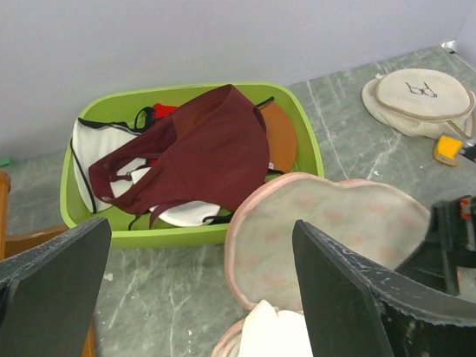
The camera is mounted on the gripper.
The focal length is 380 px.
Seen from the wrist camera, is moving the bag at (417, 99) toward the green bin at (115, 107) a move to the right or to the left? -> left
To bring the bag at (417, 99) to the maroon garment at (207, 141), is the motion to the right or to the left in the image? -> left
